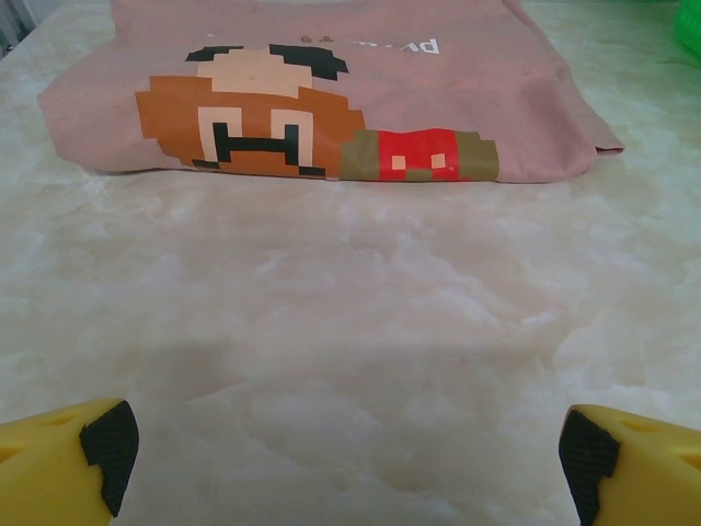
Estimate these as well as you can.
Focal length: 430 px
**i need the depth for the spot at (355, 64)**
9.5 inches

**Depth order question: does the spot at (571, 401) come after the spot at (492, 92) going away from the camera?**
no

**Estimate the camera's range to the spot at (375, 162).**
8.6 inches

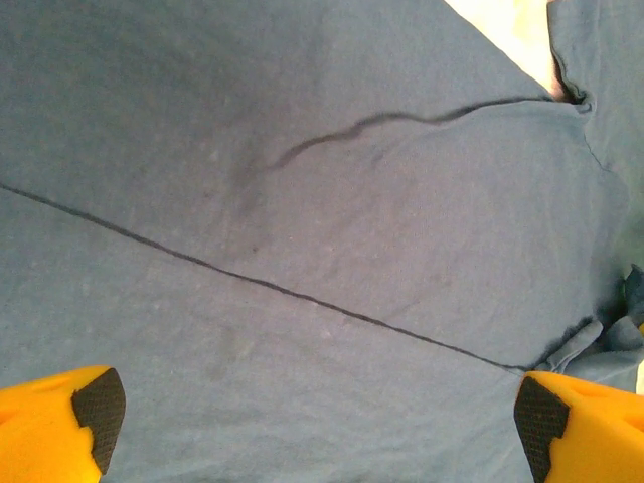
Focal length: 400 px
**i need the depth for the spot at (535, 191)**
12.1 inches

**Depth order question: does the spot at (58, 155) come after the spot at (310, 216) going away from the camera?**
no

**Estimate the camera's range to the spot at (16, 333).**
5.6 inches

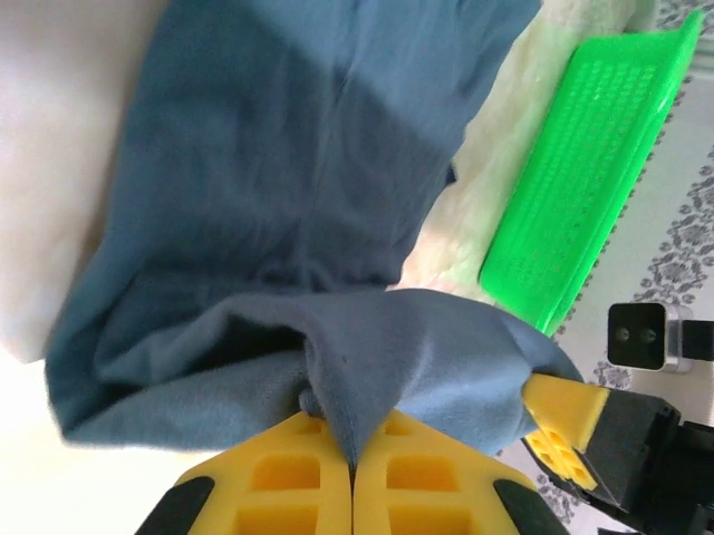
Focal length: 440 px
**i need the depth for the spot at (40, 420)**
6.0 inches

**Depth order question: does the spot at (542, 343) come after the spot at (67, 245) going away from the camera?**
yes

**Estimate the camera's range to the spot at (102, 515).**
7.7 inches

